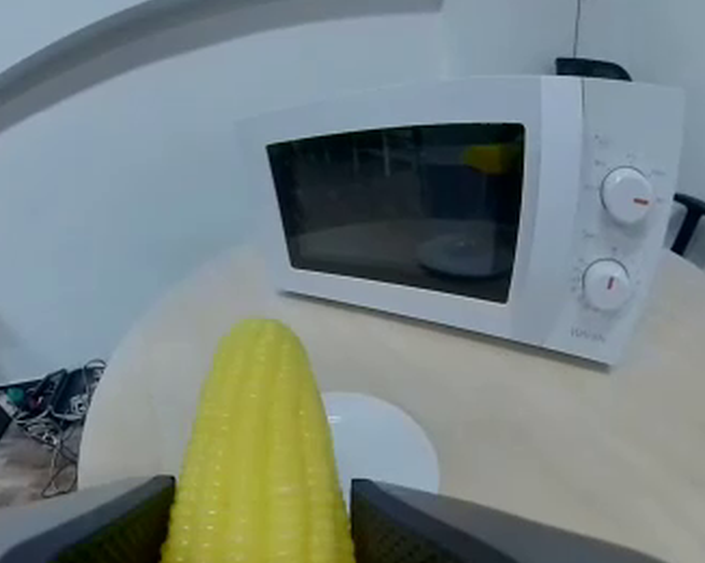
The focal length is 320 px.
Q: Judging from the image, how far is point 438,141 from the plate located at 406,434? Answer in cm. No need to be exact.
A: 25 cm.
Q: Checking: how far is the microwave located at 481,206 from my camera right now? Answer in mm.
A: 302 mm.
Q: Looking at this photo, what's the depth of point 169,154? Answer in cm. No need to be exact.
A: 106 cm.
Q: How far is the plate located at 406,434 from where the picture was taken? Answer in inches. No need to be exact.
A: 10 in.
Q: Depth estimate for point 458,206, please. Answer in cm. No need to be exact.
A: 31 cm.
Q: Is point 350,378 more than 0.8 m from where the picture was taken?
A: No.
